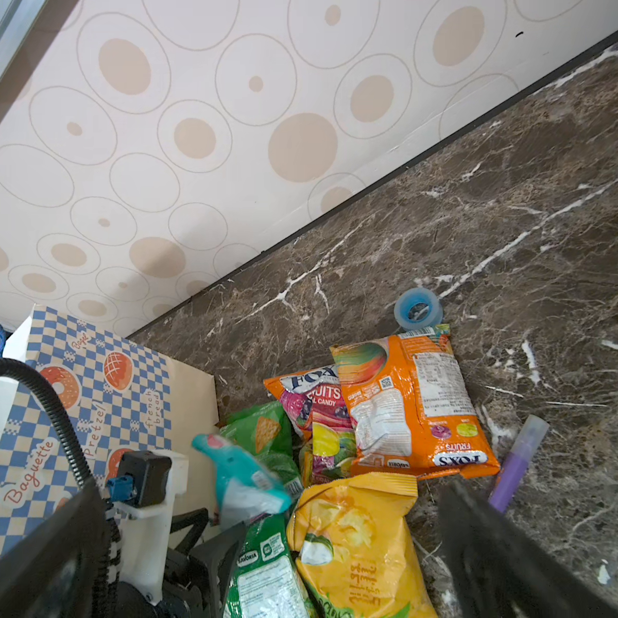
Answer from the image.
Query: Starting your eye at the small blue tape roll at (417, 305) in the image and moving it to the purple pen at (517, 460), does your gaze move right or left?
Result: right
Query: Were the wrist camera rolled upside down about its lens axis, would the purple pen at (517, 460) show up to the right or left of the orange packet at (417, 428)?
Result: left
